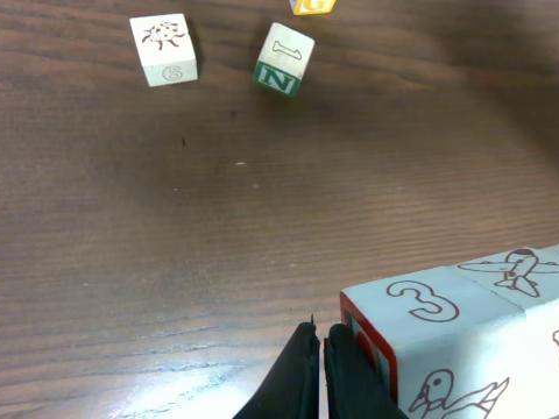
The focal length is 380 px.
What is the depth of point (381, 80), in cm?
29.1
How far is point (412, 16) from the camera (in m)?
0.308
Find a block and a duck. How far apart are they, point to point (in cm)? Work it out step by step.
Block: pixel (160, 30), depth ~ 21.8 cm
Duck: pixel (467, 403), depth ~ 8.4 cm
Offset across the image ~ 19.5 cm
Depth offset = 21.8 - 8.4 = 13.4 cm
Distance = sqrt(offset across the image**2 + depth offset**2) = sqrt(19.5**2 + 13.4**2) = 23.7 cm
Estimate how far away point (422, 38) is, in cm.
30.8
